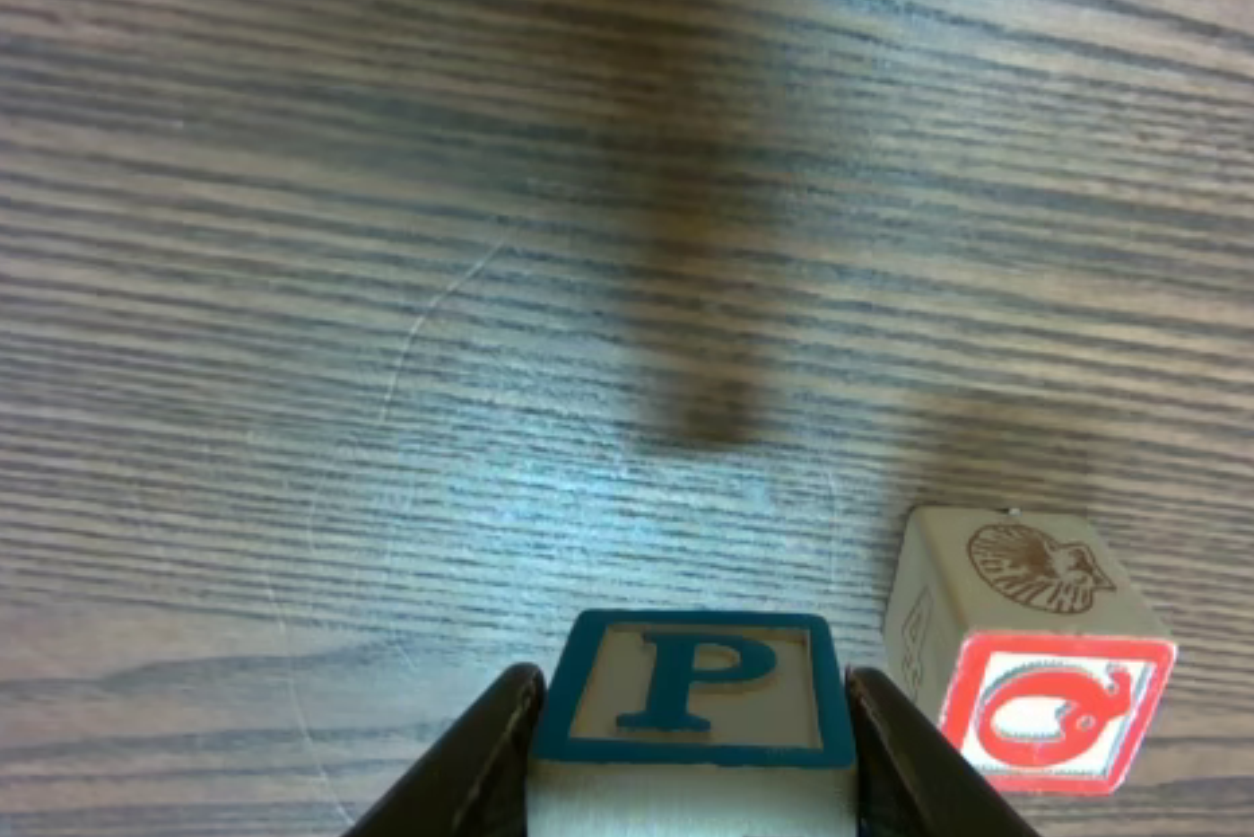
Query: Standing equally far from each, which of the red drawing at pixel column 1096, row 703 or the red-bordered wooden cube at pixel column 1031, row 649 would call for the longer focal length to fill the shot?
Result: the red drawing
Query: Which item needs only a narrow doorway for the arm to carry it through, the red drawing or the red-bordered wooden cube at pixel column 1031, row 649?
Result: the red drawing
